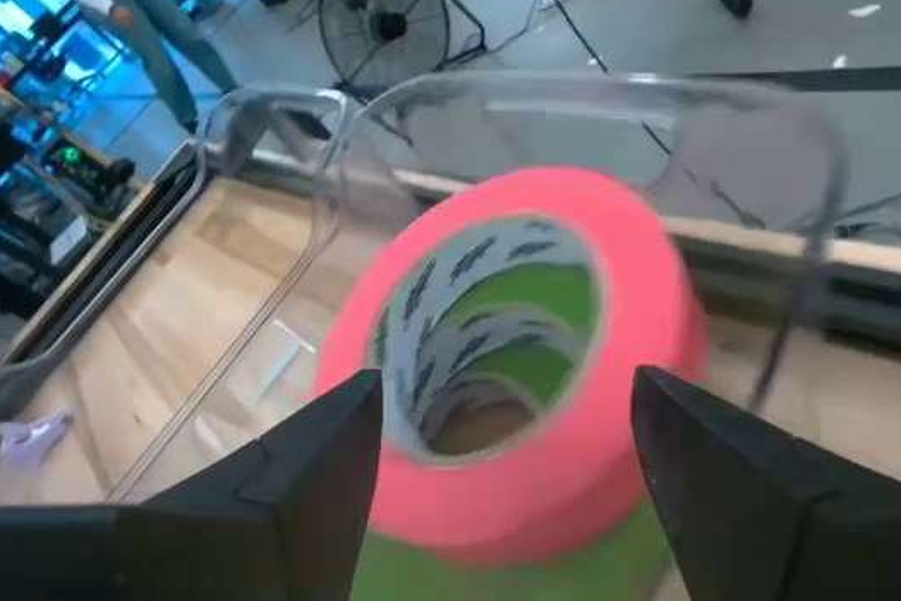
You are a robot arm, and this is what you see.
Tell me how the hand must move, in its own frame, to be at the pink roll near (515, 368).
10 millimeters right, 42 millimeters down and 88 millimeters forward

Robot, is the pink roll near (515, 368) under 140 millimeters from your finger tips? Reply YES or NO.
YES

